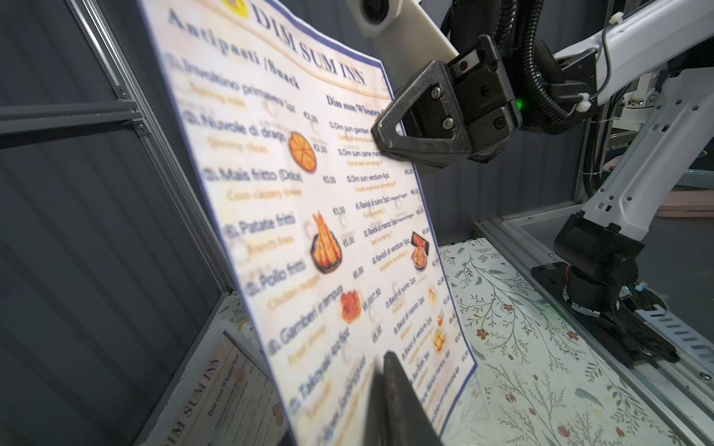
Tell me whether the sheet at pixel <321, 220> is left or right of the end effector.
left
what depth is the sheet at pixel <321, 220> at
[cm] Leave out the unit.
9.2
